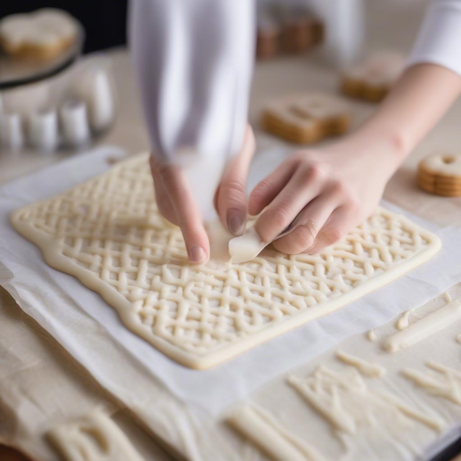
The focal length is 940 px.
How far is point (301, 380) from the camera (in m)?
0.60
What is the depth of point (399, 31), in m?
1.17
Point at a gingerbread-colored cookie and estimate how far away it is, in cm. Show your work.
Pixel: (306, 117)
Edges: (262, 119), (350, 115)
Size in the image = √((350 - 262)² + (119 - 115)²) = 88 px
Actual size ≈ 8.6 cm
Depth = focal length × actual size / size in the image = 940 × 8.6 / 88 = 91.9 cm
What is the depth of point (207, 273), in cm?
67.6
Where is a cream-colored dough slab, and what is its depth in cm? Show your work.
Pixel: (217, 289)
Edges: (14, 225), (434, 254)
Size in the image = √((434 - 14)² + (254 - 225)²) = 421 px
Actual size ≈ 30.6 cm
Depth = focal length × actual size / size in the image = 940 × 30.6 / 421 = 68.3 cm
